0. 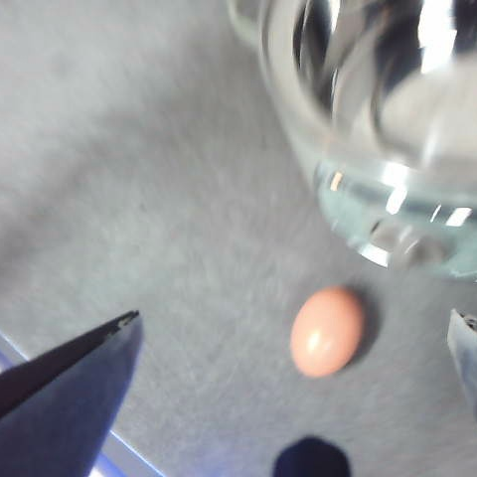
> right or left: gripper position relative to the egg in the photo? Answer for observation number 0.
Left.
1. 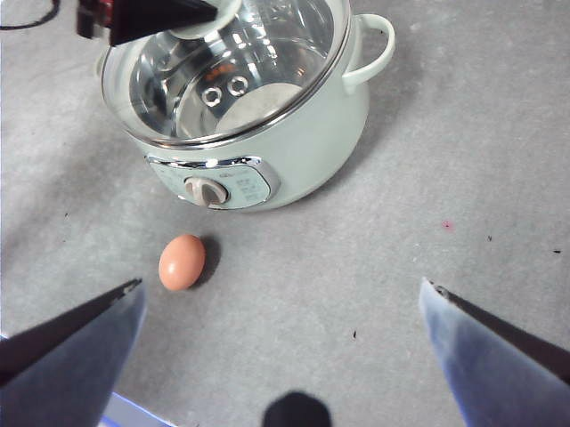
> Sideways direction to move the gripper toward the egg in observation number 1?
Left.
